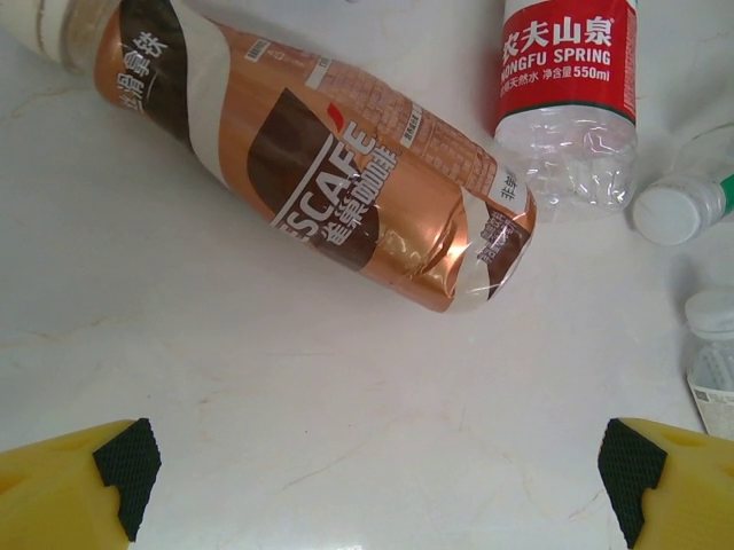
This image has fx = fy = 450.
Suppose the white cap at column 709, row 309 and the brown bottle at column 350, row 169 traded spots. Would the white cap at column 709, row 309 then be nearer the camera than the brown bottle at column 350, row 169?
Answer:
yes
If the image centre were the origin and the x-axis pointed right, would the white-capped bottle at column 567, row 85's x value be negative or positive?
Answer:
positive
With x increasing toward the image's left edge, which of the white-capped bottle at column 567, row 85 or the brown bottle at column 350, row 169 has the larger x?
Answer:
the brown bottle
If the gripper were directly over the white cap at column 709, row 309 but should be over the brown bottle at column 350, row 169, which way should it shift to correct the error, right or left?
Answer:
left
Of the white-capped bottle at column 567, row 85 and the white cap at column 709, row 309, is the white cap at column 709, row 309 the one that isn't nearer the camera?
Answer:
yes
